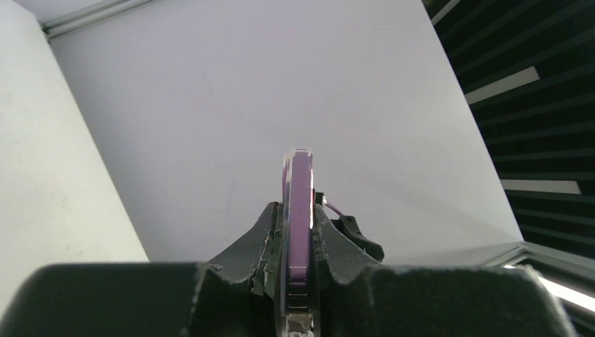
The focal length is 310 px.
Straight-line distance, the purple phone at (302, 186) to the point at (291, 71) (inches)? Roughly 27.6 inches
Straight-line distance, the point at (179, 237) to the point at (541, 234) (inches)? Roughly 95.3 inches
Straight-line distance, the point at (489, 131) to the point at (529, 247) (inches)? Roughly 58.5 inches
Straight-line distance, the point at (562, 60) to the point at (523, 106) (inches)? Roughly 12.9 inches
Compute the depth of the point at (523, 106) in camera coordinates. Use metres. Roughly 1.802 metres
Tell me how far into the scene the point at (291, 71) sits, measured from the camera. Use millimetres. Roughly 767 millimetres
